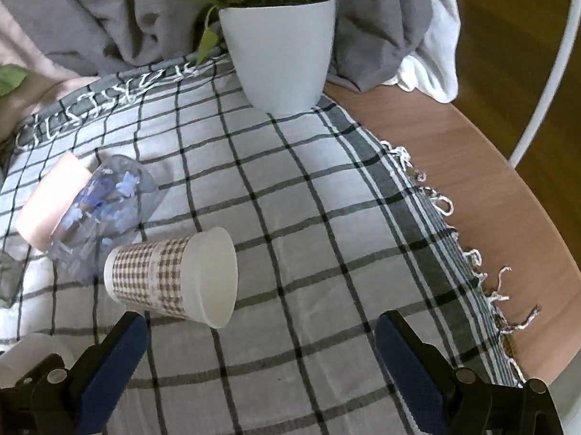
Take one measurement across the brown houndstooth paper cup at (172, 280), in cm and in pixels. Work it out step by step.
Real size ~ 5.7 cm
Opposite edges: (164, 239), (180, 319)
Apparent size = sqrt((180 - 164)**2 + (319 - 239)**2) = 82 px
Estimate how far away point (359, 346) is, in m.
0.20
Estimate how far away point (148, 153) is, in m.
0.35
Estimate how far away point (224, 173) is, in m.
0.32
